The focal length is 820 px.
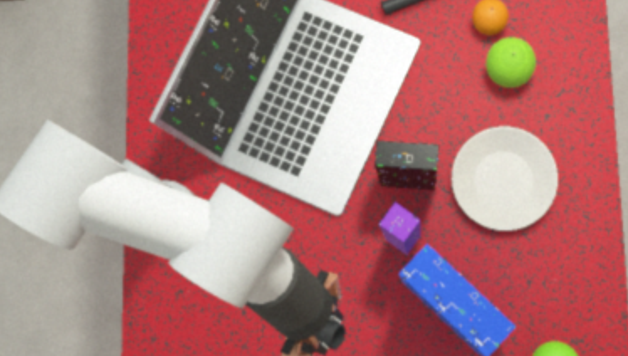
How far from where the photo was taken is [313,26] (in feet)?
4.570

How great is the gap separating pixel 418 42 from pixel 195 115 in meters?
0.388

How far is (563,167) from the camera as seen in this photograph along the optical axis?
130.5 centimetres

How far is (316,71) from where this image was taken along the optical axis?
1377 millimetres

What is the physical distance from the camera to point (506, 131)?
51.48 inches

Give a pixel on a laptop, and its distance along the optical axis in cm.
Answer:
(284, 81), 138.1 cm

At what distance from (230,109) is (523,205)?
0.496 m

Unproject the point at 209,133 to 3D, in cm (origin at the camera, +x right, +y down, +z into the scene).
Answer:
(-16.3, -7.0, 131.3)

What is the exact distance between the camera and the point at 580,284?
1.268 m

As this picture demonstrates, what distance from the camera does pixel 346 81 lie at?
136.8cm

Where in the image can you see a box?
[400, 229]

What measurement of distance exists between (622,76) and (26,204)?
5.468 ft

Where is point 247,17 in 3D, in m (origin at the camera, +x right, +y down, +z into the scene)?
(-0.101, -0.249, 1.296)

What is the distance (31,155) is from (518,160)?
0.814 m

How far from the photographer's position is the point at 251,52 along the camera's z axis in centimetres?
133.4

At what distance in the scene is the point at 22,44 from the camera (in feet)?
7.341
